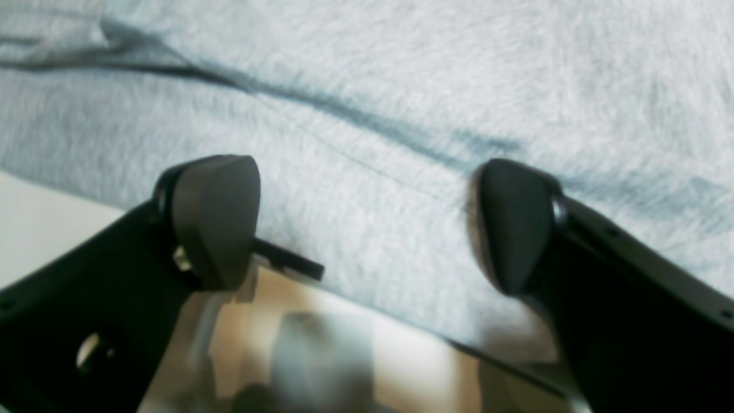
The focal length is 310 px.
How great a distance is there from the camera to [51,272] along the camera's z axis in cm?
6.4

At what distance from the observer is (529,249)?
9.4 centimetres

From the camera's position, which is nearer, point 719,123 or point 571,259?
point 571,259

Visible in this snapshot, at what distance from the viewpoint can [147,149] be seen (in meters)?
0.124

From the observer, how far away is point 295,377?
0.340 ft

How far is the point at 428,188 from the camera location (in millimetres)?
122

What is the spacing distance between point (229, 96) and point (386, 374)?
12.1cm

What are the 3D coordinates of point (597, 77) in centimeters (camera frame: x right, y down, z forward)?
(9.0, -5.1, 12.3)

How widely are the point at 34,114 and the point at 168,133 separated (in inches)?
1.99

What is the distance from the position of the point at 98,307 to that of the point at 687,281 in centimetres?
12.6

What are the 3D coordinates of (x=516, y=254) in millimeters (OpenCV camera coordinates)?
(47, 15, 100)

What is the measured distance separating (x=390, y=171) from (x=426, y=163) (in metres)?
0.015

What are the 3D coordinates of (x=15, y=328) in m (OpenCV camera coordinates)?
(-0.062, 0.021, 0.053)

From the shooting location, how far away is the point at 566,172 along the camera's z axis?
0.118 meters

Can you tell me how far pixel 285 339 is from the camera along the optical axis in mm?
105

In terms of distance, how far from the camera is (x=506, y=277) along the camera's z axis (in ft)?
0.348

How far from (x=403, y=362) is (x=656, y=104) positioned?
134 millimetres

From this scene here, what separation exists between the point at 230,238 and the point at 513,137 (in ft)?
0.353

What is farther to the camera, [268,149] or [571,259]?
[268,149]

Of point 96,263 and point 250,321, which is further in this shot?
point 250,321

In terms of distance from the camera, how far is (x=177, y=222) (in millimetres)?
83
